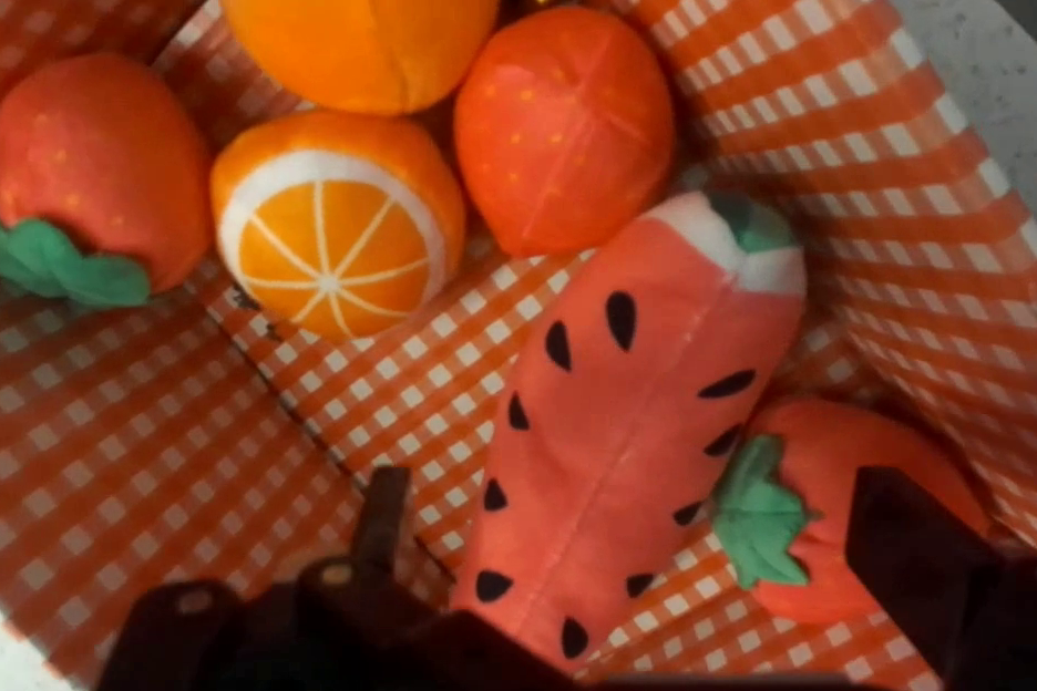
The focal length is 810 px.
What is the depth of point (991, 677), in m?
0.09
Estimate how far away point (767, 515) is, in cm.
18.6
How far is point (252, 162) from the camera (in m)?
0.17
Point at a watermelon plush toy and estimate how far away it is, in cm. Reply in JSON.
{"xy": [656, 347], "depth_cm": 15.7}
